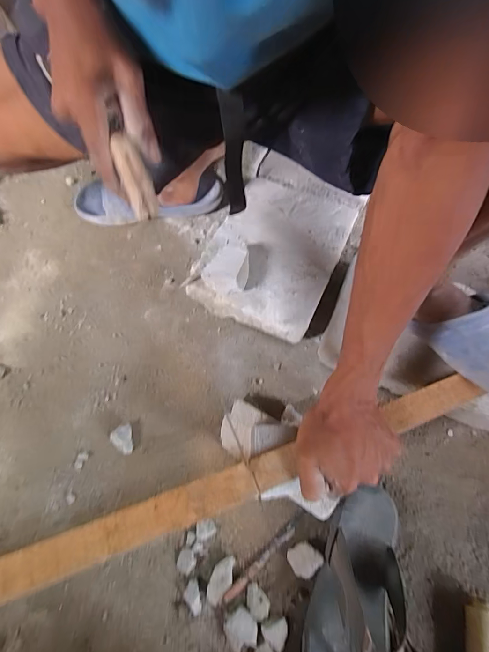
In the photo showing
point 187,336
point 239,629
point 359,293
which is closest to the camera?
point 359,293

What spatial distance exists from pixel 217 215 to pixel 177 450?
0.439 m

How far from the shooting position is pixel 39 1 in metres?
0.289

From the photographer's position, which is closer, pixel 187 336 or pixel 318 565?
pixel 318 565

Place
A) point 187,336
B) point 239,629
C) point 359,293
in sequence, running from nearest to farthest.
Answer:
point 359,293 → point 239,629 → point 187,336

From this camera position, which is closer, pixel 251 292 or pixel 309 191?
pixel 251 292

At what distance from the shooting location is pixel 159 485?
1.668 feet

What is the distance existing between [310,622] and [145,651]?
0.702ft

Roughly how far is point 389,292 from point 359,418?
0.141m

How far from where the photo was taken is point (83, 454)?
52.3 centimetres

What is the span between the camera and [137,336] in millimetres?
598

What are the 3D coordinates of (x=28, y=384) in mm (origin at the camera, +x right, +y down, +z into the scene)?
(-349, 95, 562)

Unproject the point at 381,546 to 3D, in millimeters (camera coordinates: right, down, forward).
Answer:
(186, 298, 471)

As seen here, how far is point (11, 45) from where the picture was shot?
0.395 meters

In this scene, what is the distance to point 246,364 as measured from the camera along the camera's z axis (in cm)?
58.1

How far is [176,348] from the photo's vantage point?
1.940ft

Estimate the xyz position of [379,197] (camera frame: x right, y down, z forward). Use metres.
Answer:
(0.104, -0.099, 0.269)

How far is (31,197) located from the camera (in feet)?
2.277

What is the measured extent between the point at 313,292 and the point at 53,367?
0.442 m

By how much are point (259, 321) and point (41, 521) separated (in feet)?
1.376

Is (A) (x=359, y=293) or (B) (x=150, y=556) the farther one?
(B) (x=150, y=556)

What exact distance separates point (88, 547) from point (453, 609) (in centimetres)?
48.3

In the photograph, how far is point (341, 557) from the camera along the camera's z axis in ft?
1.493
